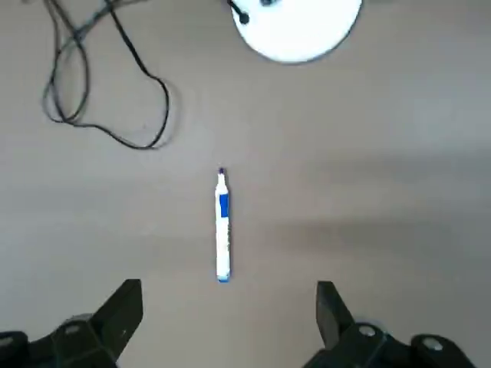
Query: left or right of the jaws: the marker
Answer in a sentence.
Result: To line up with the marker, the gripper must shift left.
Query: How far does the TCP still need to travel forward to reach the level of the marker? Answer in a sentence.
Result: In the gripper's forward direction, the gap from the tips to the marker measures 197mm.
